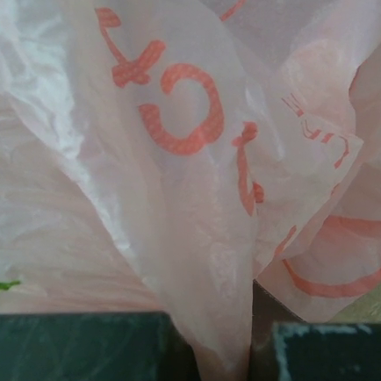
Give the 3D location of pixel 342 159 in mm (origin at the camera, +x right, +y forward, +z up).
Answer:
(53, 127, 11)

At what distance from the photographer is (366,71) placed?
14.8 cm

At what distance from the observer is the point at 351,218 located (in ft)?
0.519

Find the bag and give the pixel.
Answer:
(218, 242)

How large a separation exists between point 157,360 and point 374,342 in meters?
0.018

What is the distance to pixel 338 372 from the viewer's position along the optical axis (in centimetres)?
2.9

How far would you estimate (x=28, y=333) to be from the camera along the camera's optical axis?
0.034 metres

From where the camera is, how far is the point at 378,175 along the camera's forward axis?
151 millimetres

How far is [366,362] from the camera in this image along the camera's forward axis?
0.097 ft

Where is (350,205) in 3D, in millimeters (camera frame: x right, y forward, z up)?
(69, 157, -7)

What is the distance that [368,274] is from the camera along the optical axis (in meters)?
0.161

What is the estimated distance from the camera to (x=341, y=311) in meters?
0.174

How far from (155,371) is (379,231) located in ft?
0.497
